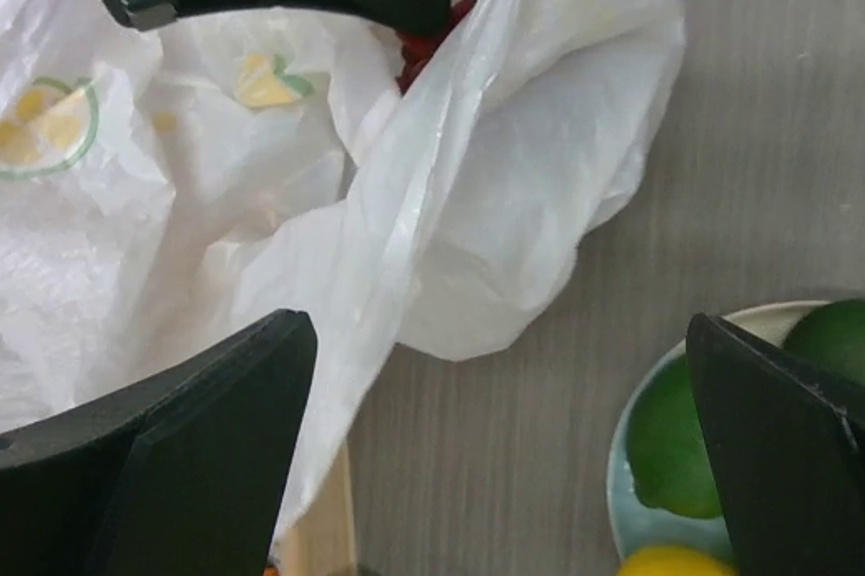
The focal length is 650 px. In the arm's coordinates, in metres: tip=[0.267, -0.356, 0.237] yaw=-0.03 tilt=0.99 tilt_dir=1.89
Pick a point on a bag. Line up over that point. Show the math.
Bag: at (482, 183)
Where the gripper would land: (692, 296)
Offset right in the image ≈ -0.044 m
Offset up in the image ≈ 0.045 m
Image right, in the arm's axes = (cos(yaw), sin(yaw)) = (cos(-0.03), sin(-0.03)) = (1.000, -0.030)
Image up, in the arm's axes = (-sin(yaw), cos(yaw)) = (0.030, 1.000)
Move = offset right × image right + offset up × image up = -0.044 × (1.000, -0.030) + 0.045 × (0.030, 1.000) = (-0.043, 0.046) m
Goal = tip + move = (0.267, -0.356) + (-0.043, 0.046) = (0.224, -0.310) m
Length of the move = √((-0.043)² + 0.046²) = 0.063 m
Already lined up (within 0.02 m)? 0.063 ≥ 0.02, so no
